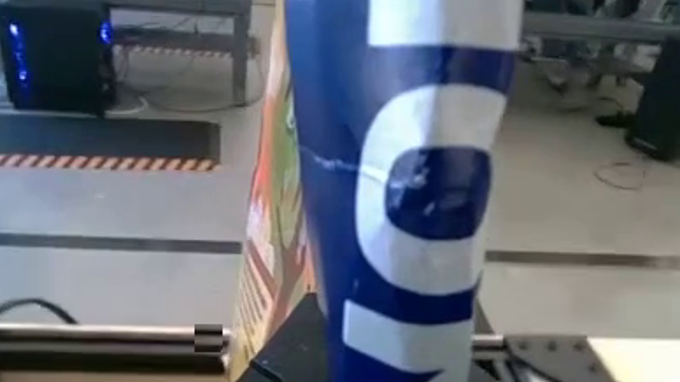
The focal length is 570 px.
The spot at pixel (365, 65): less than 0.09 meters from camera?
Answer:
Yes.
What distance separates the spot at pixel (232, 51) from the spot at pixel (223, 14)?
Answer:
Approximately 0.25 meters.
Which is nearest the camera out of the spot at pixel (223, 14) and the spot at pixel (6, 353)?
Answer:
The spot at pixel (6, 353).
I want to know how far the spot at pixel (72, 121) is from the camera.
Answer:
Approximately 2.68 meters.
